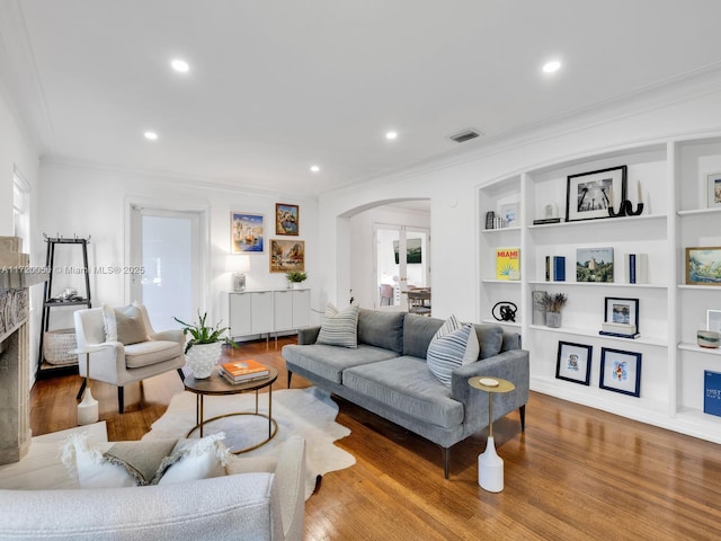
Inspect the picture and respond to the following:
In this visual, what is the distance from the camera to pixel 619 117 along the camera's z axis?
10.2 feet

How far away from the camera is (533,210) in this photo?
3865mm

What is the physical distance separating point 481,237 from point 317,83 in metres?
2.46

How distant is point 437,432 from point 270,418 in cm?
128

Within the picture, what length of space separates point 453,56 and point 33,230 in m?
4.76

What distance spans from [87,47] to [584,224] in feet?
13.8

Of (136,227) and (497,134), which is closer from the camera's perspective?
(497,134)

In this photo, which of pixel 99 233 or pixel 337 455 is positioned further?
pixel 99 233

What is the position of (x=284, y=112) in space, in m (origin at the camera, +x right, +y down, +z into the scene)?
(-0.68, -1.41, 3.24)

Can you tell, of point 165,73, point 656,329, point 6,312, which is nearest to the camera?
point 6,312

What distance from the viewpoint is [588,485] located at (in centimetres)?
214

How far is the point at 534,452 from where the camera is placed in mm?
2504

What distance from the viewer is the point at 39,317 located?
427cm

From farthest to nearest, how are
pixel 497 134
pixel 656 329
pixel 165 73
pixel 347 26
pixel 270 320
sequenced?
pixel 270 320 > pixel 497 134 > pixel 656 329 > pixel 165 73 > pixel 347 26

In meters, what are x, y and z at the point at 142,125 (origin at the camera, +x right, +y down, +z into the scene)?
(-2.11, -1.40, 3.52)

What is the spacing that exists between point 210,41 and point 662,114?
3398mm

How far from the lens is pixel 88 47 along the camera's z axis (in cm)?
229

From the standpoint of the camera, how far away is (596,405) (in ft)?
10.7

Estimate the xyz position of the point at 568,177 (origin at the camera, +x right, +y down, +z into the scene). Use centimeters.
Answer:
(206, -92, 362)

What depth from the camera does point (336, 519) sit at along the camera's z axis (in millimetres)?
1871

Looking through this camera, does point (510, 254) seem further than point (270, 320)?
No

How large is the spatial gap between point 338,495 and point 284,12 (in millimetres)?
2701

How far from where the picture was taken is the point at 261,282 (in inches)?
247
